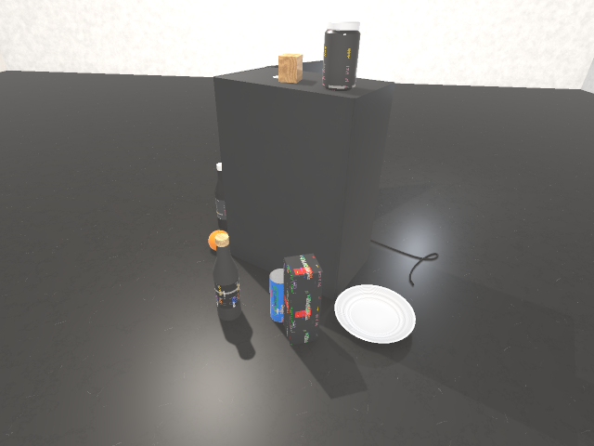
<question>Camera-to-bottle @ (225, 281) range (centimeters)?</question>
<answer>82.6 cm</answer>
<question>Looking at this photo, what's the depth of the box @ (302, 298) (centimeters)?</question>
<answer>76.3 cm</answer>
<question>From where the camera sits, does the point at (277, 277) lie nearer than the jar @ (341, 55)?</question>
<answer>No</answer>
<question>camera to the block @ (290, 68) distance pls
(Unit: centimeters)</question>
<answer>80.1 cm</answer>
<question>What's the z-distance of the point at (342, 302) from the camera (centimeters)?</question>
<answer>93.6 cm</answer>
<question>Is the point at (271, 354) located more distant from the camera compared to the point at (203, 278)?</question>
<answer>No</answer>
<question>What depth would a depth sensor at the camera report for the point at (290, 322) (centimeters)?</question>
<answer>79.2 cm</answer>
